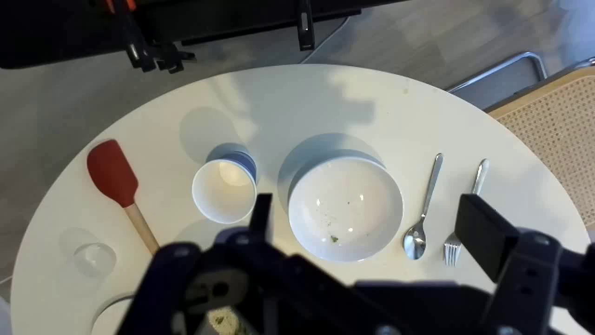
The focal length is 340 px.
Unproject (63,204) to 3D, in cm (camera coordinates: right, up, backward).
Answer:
(-40.3, -6.2, -58.2)

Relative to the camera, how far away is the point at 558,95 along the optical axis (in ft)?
2.725

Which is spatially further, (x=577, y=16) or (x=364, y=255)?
(x=577, y=16)

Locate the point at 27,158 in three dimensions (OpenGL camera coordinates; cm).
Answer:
(-98.8, 3.6, -123.7)

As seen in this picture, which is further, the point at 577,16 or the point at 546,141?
the point at 577,16

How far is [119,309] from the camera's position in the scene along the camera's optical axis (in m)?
0.626

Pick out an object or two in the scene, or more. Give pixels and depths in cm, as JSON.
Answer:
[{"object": "glossy bowl", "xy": [346, 200], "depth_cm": 56.8}]

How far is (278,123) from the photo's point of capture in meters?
0.540

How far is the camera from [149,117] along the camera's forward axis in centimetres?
53.8

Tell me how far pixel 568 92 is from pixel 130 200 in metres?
1.000

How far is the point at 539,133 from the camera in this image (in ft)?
2.816

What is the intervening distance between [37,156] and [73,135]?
16.1 centimetres

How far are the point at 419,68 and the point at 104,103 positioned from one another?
3.694ft

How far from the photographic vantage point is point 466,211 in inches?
5.94

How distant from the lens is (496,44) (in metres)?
1.227

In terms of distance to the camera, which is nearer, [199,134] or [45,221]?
[199,134]

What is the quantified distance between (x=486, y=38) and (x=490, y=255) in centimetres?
133.6

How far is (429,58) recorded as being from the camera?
4.056 feet
